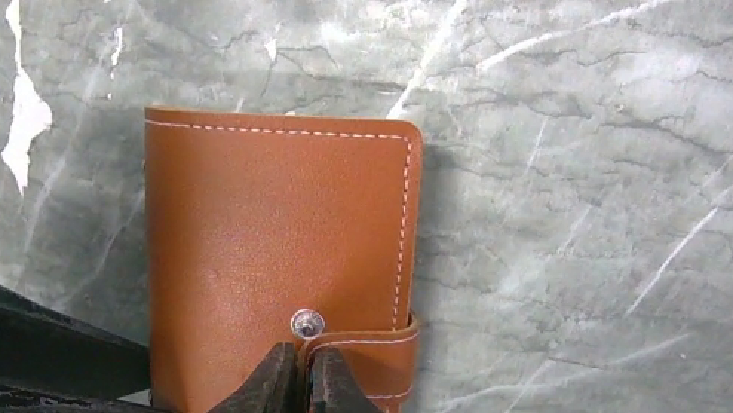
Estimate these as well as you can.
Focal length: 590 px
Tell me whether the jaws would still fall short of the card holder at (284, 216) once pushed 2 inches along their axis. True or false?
false
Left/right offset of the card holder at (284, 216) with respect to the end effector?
left by 0.3 inches
